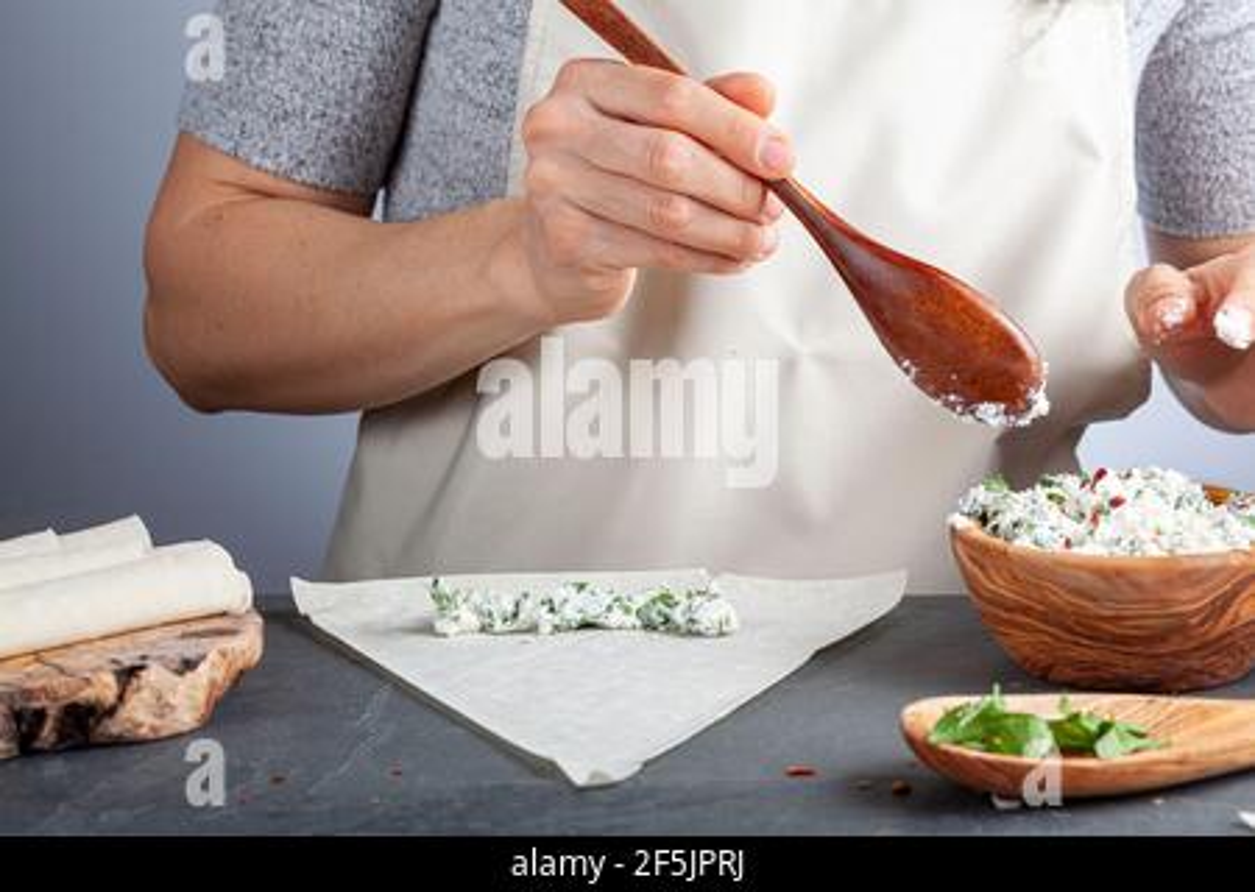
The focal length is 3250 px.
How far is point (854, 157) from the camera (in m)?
1.246
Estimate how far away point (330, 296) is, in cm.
122.3
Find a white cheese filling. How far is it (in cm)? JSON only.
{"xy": [581, 611], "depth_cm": 108.8}
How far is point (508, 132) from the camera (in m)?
1.246
